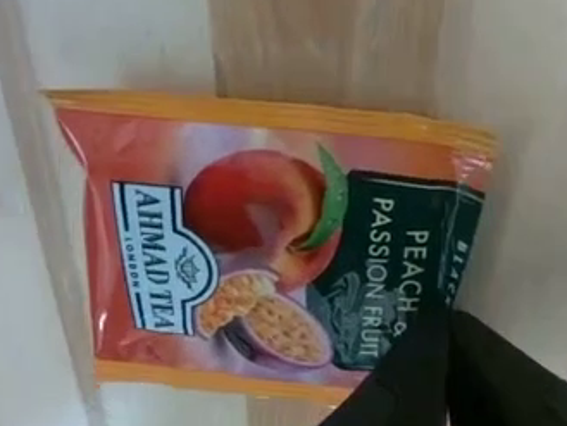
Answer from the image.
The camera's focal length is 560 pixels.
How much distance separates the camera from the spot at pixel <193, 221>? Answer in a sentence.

The image puts the spot at pixel <193, 221> at a depth of 10 centimeters.

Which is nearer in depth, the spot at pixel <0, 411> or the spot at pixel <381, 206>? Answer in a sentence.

Between the spot at pixel <0, 411> and the spot at pixel <381, 206>, the one closer to the camera is the spot at pixel <381, 206>.

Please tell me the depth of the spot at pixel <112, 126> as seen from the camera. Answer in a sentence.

The camera depth at the spot at pixel <112, 126> is 10 centimeters.

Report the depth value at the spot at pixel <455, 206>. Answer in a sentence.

Seen from the camera, the spot at pixel <455, 206> lies at a depth of 8 centimeters.

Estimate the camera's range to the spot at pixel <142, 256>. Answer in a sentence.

The distance from the camera to the spot at pixel <142, 256> is 10 centimeters.

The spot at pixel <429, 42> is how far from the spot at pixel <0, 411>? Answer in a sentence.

Measured in 3D, the distance from the spot at pixel <0, 411> to the spot at pixel <429, 42> is 13 centimeters.

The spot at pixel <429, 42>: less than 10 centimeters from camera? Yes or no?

yes

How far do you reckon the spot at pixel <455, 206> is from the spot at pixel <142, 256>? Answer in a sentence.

Measured in 3D, the distance from the spot at pixel <455, 206> to the spot at pixel <142, 256> is 5 centimeters.

